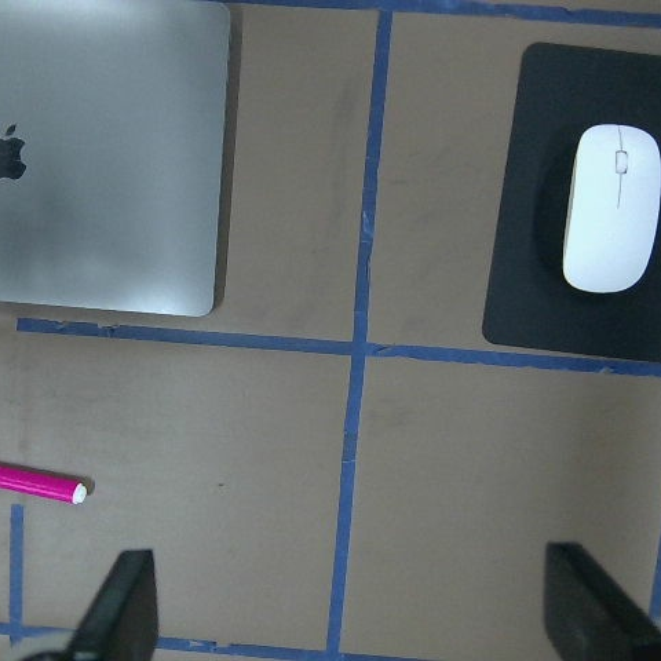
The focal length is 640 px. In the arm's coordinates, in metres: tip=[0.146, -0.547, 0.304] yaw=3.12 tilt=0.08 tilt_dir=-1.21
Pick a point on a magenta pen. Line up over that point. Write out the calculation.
Magenta pen: at (22, 481)
Where the gripper would land: (329, 393)
Gap right in the image ~ -0.228 m
Gap up in the image ~ -0.061 m
Image right, in the arm's axes = (cos(yaw), sin(yaw)) = (cos(3.12), sin(3.12)) = (-1.000, 0.022)
Image up, in the arm's axes = (-sin(yaw), cos(yaw)) = (-0.022, -1.000)
Move = gap right * image right + gap up * image up = -0.228 * (-1.000, 0.022) + (-0.061) * (-0.022, -1.000) = (0.229, 0.056) m
New position = tip + move = (0.146, -0.547) + (0.229, 0.056) = (0.375, -0.491) m
Length of the move = sqrt(0.229**2 + 0.056**2) = 0.236 m
Already lined up (within 0.02 m)? 0.236 >= 0.02, so no
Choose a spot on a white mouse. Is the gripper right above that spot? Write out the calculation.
White mouse: at (616, 178)
Where the gripper would land: (329, 393)
Gap right in the image ~ 0.191 m
Gap up in the image ~ 0.143 m
Image right, in the arm's axes = (cos(yaw), sin(yaw)) = (cos(3.12), sin(3.12)) = (-1.000, 0.022)
Image up, in the arm's axes = (-sin(yaw), cos(yaw)) = (-0.022, -1.000)
Move = gap right * image right + gap up * image up = 0.191 * (-1.000, 0.022) + 0.143 * (-0.022, -1.000) = (-0.194, -0.139) m
New position = tip + move = (0.146, -0.547) + (-0.194, -0.139) = (-0.048, -0.686) m
Length of the move = sqrt((-0.194)**2 + (-0.139)**2) = 0.239 m
Lined up (within 0.02 m)? 0.239 >= 0.02, so no
